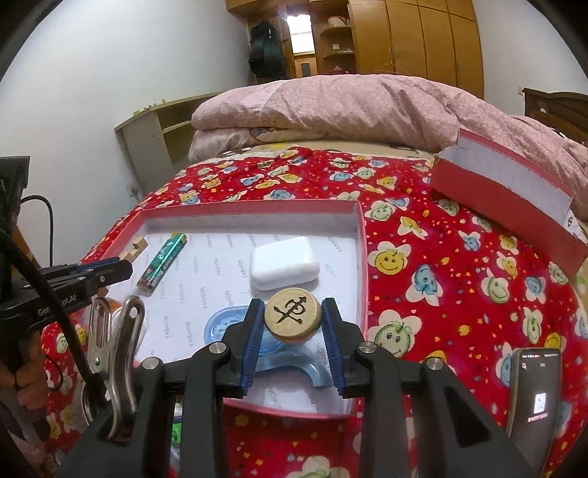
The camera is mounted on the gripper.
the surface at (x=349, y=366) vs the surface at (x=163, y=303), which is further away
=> surface at (x=163, y=303)
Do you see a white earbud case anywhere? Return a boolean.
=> True
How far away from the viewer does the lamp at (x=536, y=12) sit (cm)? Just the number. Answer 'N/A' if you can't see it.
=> N/A
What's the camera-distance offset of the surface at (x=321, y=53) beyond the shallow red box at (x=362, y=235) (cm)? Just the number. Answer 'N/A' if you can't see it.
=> 200.4
